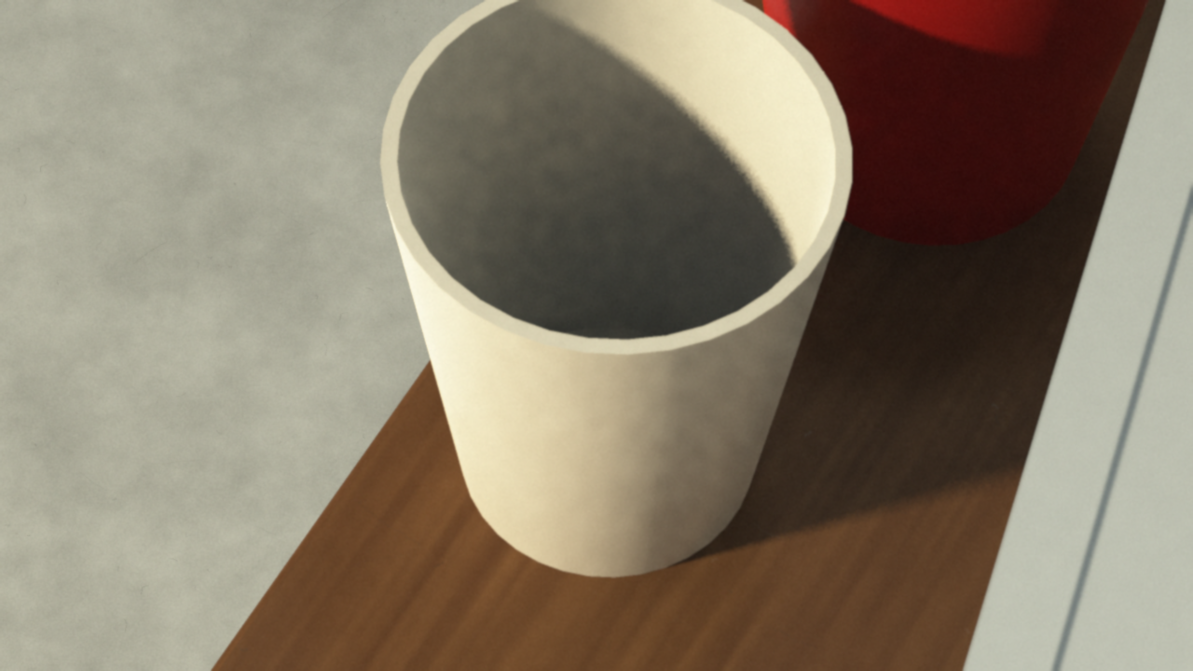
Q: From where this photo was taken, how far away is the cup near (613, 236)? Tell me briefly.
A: About 76.2 centimeters from the camera.
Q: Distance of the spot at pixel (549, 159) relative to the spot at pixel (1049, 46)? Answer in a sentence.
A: It comes to 9.8 centimeters.
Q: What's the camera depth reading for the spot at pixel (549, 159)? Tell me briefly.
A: Roughly 74.2 centimeters from the viewpoint.
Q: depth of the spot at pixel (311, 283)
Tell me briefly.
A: 180.0 centimeters, roughly.
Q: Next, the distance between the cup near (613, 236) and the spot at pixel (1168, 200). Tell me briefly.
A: Somewhere around 28.2 centimeters.
